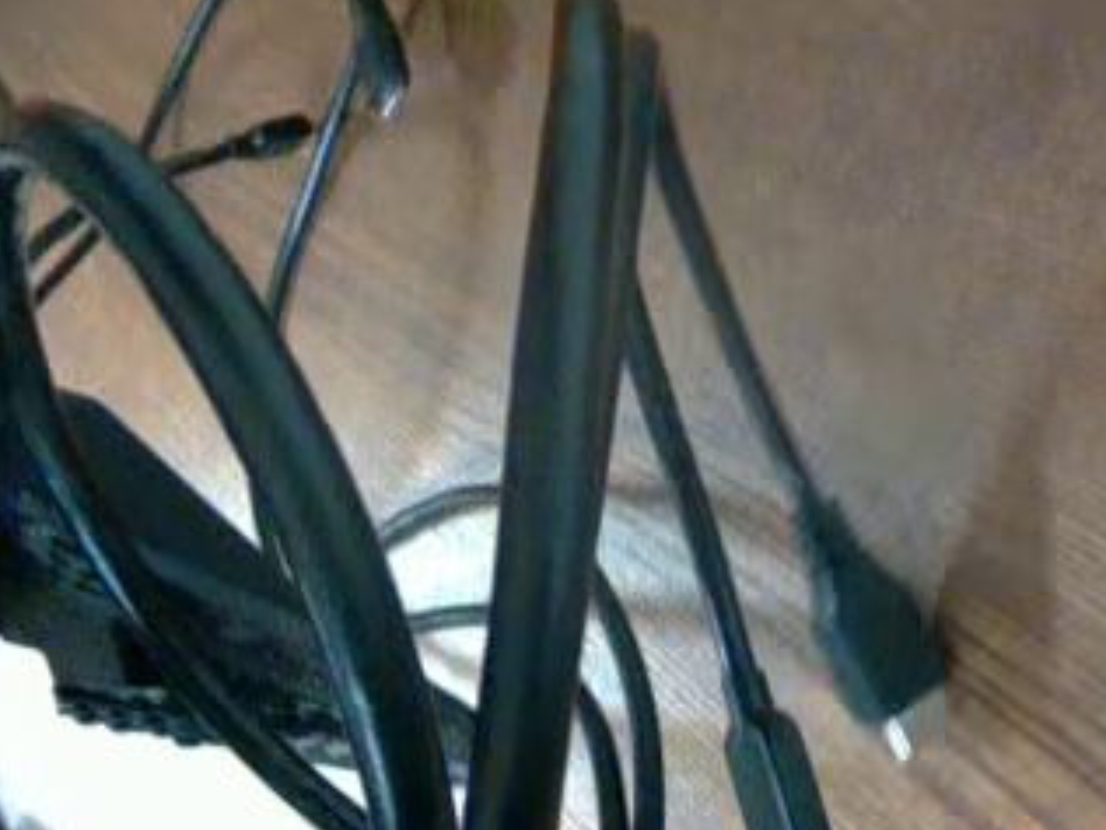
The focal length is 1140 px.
Question: Tell me how long the black plug located at (x=873, y=625) is, end to end. I need it in centimeters. Roughly is fine. Number only.
Answer: 5

Question: From this vantage point, how far off is the black plug located at (x=873, y=625)? I need it in centimeters. Roughly is fine. Number only.
Answer: 23

Question: Judging by the image, how wide do you think the black plug located at (x=873, y=625) is? I need it in centimeters. Roughly is fine. Number only.
Answer: 2

